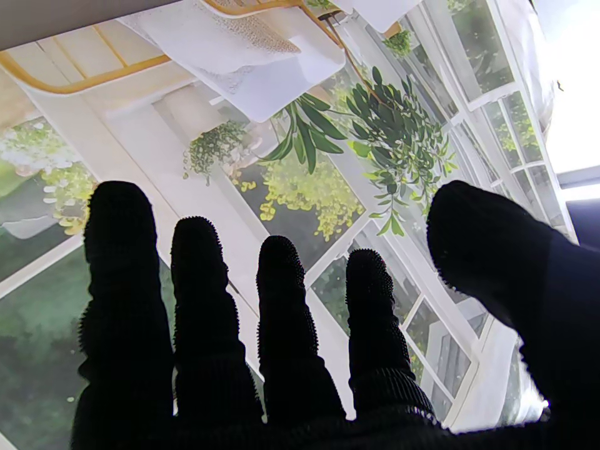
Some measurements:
Give me the depth of the spot at column 124, row 80. [mm]

413 mm

The spot at column 595, row 185 — depth? [mm]

2520 mm

How far off is the spot at column 149, row 45 from whoever took this picture? [mm]

441 mm

Quick one: depth of the spot at column 48, row 283? [mm]

340 mm

So how far away from us is the spot at column 572, row 32 in this picture? [mm]

2337 mm

